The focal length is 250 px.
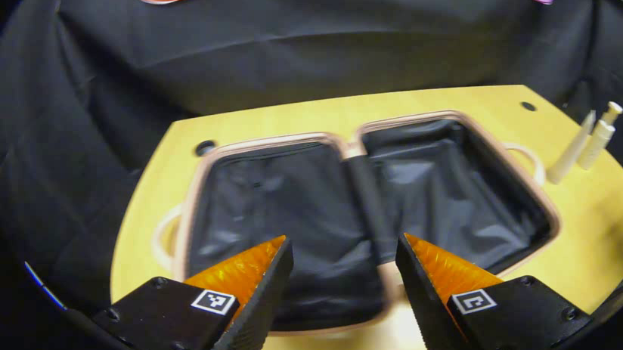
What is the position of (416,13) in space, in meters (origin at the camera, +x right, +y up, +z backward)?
(0.214, 0.390, -0.364)

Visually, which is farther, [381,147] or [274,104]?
[274,104]

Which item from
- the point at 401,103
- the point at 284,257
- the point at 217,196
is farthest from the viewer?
the point at 401,103

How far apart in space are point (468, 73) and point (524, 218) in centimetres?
49.1

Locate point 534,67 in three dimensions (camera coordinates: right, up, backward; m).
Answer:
(0.746, 0.384, -0.463)

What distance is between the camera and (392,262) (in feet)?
0.693

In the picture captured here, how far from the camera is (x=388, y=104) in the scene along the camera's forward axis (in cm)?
50.9

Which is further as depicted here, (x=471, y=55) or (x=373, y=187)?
(x=471, y=55)

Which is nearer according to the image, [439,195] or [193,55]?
[439,195]

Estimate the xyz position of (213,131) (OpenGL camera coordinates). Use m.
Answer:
(-0.216, 0.097, -0.484)

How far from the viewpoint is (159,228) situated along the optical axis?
310 mm

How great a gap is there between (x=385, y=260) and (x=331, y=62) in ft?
1.441

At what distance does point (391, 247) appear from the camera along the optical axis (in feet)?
0.719

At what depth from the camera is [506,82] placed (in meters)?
0.522

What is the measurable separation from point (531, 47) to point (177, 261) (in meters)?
1.029

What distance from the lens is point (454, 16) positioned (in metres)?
0.362

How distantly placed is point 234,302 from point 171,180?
1.288ft

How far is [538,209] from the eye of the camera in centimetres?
20.7

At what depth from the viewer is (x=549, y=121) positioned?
0.406m

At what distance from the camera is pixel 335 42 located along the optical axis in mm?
419

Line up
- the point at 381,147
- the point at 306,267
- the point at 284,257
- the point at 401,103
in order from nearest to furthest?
the point at 284,257 → the point at 306,267 → the point at 381,147 → the point at 401,103

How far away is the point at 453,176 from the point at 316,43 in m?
0.390

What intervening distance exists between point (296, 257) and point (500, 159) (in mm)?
322
